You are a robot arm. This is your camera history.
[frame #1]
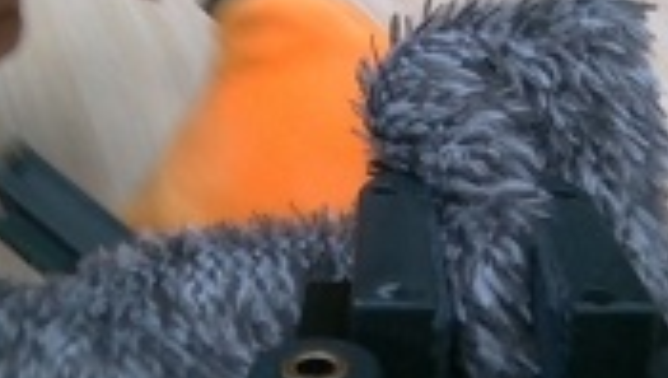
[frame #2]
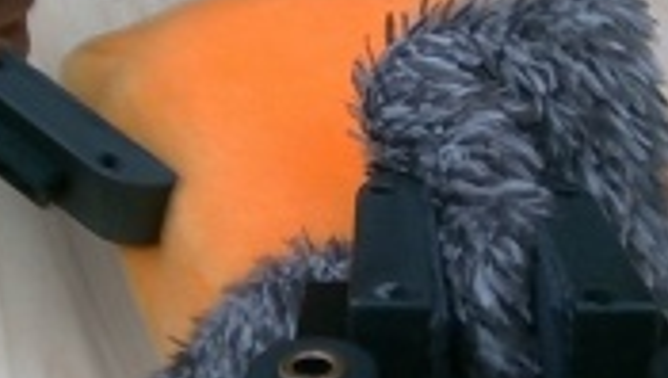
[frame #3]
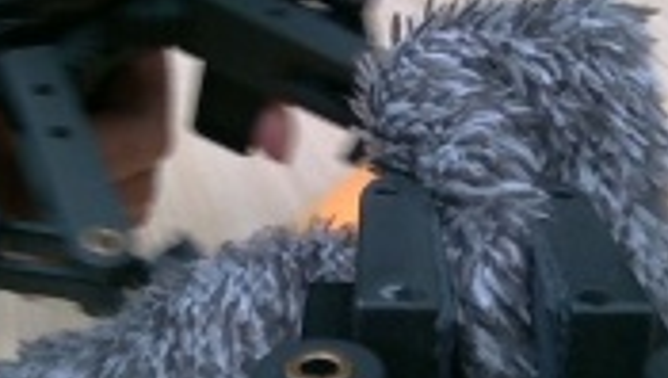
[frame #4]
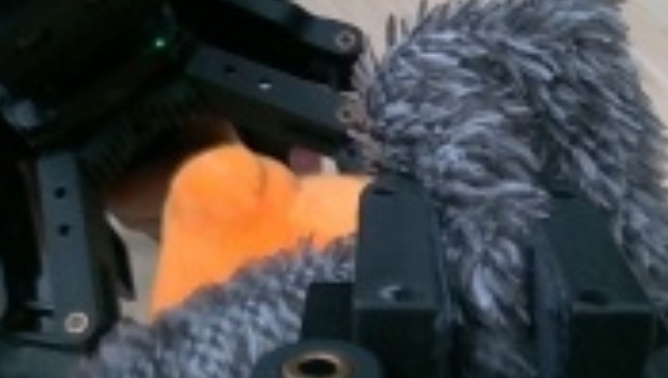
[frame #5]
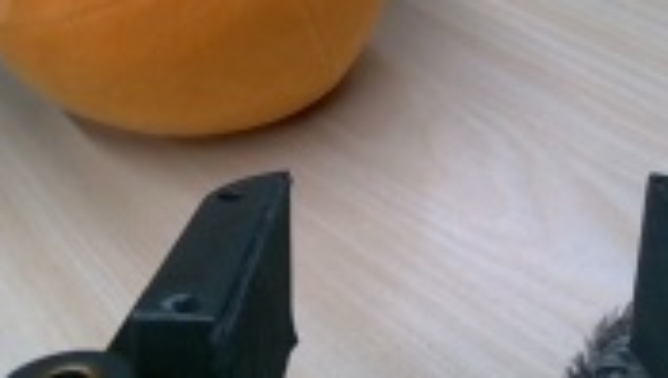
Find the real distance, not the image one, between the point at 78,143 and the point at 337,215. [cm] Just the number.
10.2
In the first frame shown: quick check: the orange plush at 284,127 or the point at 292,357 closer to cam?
point at 292,357
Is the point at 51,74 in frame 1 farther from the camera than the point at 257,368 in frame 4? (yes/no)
Yes
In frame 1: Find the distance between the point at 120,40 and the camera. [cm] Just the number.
31.4
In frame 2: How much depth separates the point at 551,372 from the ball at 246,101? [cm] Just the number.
5.7
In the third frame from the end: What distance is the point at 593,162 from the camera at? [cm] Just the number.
9.7
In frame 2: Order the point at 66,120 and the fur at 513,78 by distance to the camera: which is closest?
fur at 513,78
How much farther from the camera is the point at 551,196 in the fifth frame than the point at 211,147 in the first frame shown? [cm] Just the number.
7.3
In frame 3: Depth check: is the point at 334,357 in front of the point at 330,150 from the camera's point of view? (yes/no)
Yes
